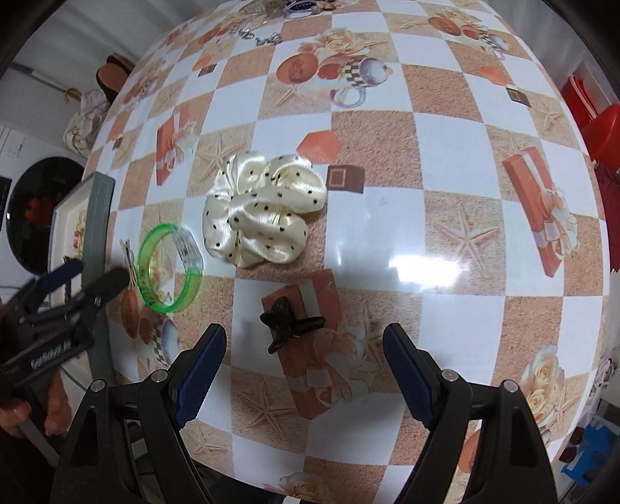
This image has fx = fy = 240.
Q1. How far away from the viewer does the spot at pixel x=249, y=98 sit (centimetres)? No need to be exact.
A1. 18 cm.

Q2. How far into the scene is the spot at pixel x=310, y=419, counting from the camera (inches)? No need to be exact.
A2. It's roughly 6 in from the lens.

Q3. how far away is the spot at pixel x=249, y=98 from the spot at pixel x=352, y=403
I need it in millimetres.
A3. Looks like 271 mm.

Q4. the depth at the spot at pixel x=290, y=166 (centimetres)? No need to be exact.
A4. 13 cm from the camera.

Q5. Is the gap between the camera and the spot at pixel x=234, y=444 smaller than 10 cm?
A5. No

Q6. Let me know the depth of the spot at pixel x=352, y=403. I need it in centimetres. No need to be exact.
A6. The depth is 14 cm.

